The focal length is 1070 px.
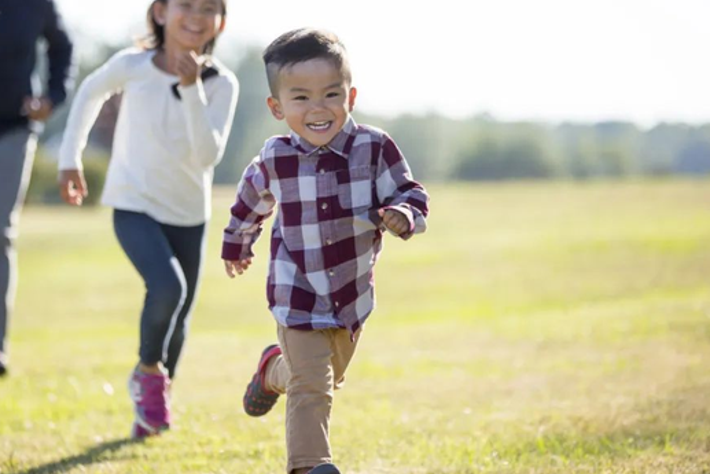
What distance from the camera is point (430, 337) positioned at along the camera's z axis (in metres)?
10.6

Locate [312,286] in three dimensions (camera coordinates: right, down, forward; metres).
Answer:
(-0.15, 0.18, 3.89)

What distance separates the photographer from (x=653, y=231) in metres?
24.0

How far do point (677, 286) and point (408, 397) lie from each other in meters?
11.2

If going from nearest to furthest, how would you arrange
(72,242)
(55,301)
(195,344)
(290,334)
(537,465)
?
(290,334) < (537,465) < (195,344) < (55,301) < (72,242)

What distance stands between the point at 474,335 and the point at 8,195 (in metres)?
4.92

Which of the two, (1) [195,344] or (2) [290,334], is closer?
(2) [290,334]

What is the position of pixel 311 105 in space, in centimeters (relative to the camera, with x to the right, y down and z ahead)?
(-16, -47, 383)

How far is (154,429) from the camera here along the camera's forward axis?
542 centimetres

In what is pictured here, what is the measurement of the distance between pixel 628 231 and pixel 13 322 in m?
14.1

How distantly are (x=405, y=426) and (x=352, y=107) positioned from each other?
2180 mm

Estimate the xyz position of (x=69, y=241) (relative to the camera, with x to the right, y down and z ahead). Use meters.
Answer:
(-6.90, 0.10, 25.75)

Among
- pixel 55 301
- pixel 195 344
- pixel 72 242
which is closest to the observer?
pixel 195 344

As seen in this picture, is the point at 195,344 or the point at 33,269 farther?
the point at 33,269

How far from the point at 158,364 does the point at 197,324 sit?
10.8 m

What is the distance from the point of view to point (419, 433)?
5402mm

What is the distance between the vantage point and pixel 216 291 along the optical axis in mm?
19044

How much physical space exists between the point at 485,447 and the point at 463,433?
1.32ft

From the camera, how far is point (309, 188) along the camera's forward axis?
3901 mm

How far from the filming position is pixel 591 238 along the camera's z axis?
23.0m

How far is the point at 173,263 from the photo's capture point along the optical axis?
17.6 feet

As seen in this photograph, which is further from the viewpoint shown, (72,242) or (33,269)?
(72,242)

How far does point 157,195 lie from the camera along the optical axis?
218 inches
